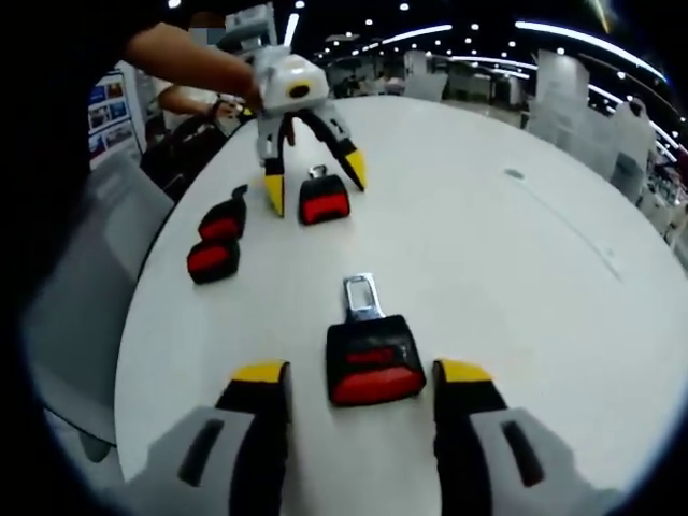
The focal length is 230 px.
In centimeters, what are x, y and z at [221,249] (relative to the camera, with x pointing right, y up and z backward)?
(-11.5, 1.2, -17.6)

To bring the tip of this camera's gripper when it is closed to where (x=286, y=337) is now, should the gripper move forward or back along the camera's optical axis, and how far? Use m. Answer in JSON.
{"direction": "forward", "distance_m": 0.020}

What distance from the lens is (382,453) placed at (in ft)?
0.290

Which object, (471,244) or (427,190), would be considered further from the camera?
(427,190)

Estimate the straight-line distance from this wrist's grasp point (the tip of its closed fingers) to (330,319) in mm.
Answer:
40

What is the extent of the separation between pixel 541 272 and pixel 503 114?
5783 millimetres

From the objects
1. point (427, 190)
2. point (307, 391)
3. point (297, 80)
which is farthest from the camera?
point (427, 190)

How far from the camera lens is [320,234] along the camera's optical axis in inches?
8.63

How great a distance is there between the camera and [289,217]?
0.249m

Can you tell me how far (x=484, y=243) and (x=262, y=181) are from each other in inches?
13.28

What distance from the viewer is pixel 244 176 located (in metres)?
0.378

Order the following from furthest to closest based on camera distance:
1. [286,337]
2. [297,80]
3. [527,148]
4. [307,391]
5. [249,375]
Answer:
[527,148] > [297,80] > [286,337] > [307,391] > [249,375]

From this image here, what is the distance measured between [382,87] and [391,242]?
18.849 ft

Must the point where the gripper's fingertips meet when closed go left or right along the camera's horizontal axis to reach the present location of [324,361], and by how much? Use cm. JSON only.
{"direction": "left", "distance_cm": 2.2}

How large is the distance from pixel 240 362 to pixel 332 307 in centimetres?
7.9

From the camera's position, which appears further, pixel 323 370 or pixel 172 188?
pixel 172 188

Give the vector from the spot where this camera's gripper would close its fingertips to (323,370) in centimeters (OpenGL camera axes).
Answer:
(-2.2, -0.4, -0.2)

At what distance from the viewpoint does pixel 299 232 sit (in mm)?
226

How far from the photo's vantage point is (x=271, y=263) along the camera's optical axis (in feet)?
0.650

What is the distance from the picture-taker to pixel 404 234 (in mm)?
207

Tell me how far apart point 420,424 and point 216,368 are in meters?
0.140

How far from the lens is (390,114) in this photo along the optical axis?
70.4 centimetres

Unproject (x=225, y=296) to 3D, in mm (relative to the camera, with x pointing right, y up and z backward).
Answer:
(-112, -29, -176)

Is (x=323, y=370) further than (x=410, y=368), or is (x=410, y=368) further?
(x=323, y=370)

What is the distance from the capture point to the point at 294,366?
0.429 ft

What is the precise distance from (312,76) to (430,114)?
2.435 feet

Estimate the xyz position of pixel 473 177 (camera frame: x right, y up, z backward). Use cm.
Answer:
(18.0, 12.7, -28.6)
